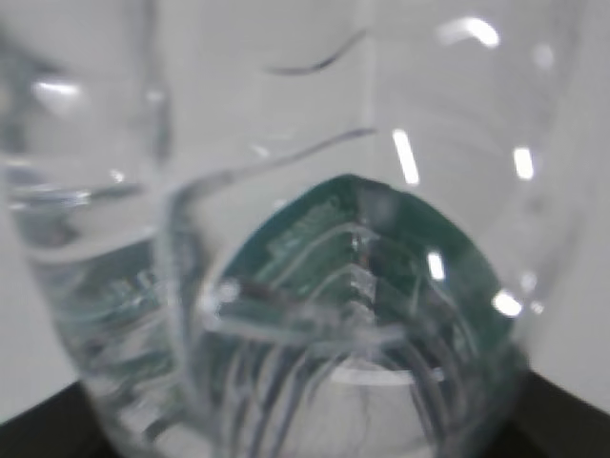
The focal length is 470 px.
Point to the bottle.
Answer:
[315,144]

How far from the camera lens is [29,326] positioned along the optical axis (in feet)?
0.96

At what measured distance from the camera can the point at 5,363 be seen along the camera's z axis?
0.28 metres

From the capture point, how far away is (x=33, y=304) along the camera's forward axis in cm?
29.6

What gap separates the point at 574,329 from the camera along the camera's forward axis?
0.851 ft

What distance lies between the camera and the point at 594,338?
25.3 cm

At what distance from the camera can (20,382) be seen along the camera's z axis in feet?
0.96
